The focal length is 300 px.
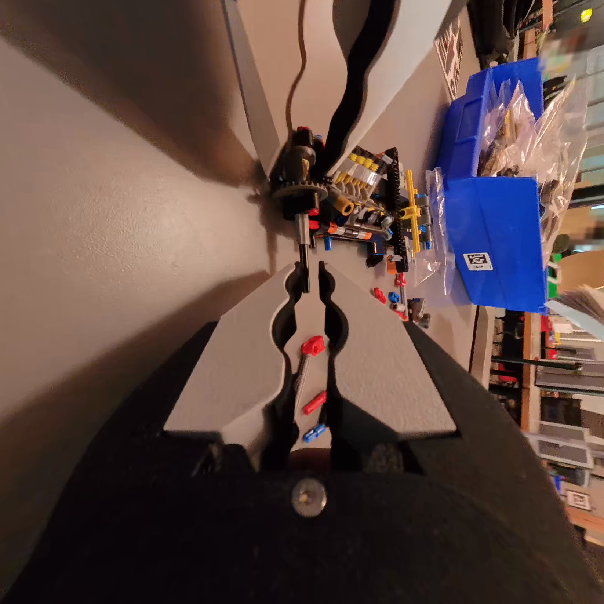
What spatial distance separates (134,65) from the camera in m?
0.11

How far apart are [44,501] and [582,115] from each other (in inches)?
20.45

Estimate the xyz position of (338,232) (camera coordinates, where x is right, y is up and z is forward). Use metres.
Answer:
(0.023, 0.042, 0.176)

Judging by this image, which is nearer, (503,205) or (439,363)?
(439,363)

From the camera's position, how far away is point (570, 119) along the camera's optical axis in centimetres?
32.3

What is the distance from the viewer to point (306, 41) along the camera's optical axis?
176mm

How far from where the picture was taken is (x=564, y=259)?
6.088ft

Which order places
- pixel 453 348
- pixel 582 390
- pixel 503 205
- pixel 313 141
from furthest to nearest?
pixel 582 390
pixel 453 348
pixel 503 205
pixel 313 141

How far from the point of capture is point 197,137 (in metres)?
0.13

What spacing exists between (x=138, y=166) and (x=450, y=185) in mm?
310

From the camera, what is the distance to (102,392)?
0.340 ft

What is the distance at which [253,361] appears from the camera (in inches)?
3.19

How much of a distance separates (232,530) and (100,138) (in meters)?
0.12

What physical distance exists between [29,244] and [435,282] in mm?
368

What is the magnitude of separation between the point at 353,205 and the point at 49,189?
5.04 inches

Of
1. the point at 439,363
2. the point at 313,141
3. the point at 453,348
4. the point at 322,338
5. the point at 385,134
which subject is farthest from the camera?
the point at 453,348

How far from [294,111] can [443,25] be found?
9.3 cm

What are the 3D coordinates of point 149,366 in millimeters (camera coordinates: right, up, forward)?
(-57, -24, 114)

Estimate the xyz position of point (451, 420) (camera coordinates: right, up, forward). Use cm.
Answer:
(3.4, -2.6, 6.6)

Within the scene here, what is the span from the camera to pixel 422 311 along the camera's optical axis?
309mm

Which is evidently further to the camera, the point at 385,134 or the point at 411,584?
the point at 385,134

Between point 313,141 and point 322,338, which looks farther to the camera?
point 322,338

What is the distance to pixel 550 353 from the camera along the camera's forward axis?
3.26 meters
